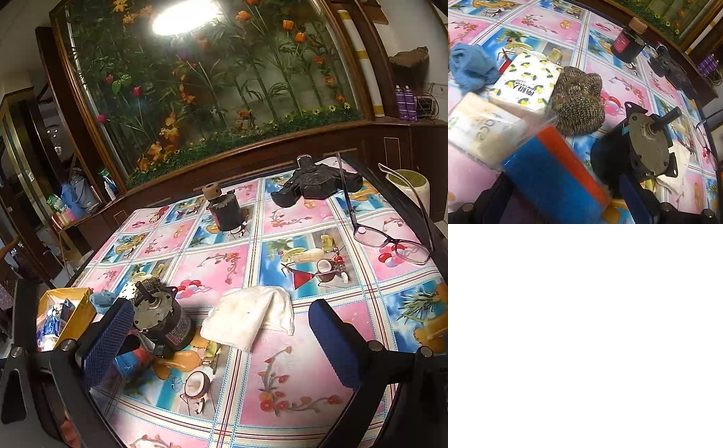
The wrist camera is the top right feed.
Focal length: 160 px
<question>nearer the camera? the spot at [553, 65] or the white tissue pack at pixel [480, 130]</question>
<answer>The white tissue pack at pixel [480, 130].</answer>
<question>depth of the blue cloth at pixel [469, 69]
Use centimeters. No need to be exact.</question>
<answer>11 centimeters.</answer>
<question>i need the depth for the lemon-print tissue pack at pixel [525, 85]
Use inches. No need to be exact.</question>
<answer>5 inches.</answer>
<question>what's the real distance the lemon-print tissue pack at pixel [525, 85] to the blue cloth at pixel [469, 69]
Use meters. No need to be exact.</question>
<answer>0.05 meters.</answer>
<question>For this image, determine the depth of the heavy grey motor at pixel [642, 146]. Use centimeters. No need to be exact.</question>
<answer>12 centimeters.</answer>
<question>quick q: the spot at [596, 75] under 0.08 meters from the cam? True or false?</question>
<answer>False.</answer>
